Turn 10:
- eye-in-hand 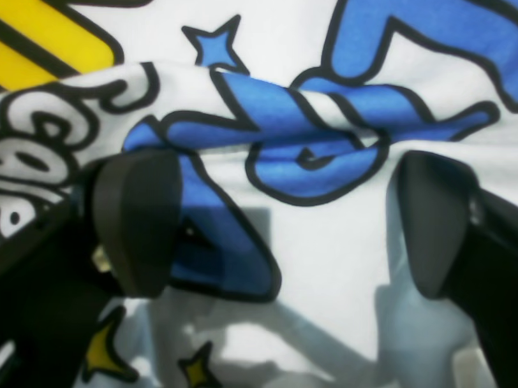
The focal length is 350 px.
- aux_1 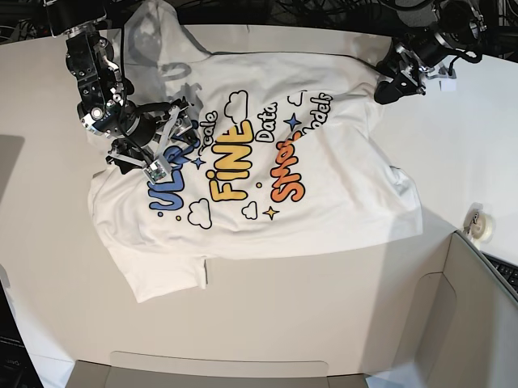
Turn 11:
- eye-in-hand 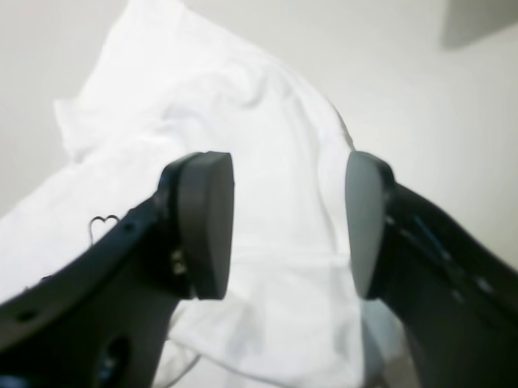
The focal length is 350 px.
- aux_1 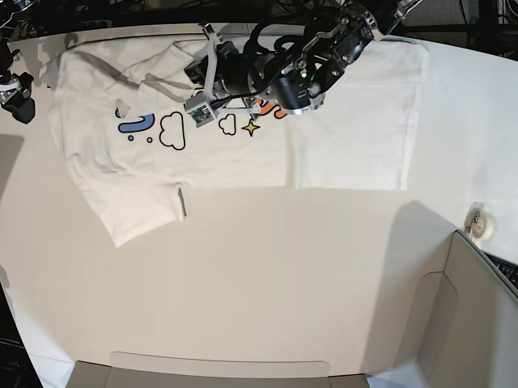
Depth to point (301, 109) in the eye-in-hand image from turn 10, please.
11.3 cm
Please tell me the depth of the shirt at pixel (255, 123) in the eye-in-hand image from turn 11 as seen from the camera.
25.8 cm
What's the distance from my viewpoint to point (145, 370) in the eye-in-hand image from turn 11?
8.2 cm
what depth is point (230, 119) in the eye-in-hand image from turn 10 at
11.6 cm
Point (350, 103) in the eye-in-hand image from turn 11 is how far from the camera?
22.2 cm
